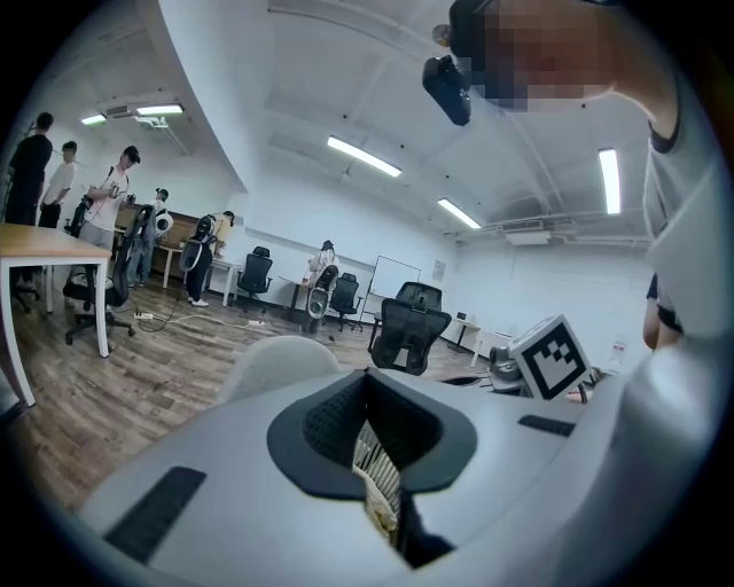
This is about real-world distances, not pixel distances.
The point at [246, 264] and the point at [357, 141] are 2.84m apart.
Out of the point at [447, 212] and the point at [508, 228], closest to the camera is the point at [508, 228].
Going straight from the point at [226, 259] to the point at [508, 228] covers 5.48m.
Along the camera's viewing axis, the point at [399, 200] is 3.58m out.
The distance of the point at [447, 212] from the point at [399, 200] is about 1.26m.
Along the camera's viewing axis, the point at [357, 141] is 2.26m out.
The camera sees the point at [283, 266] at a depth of 3.25m.
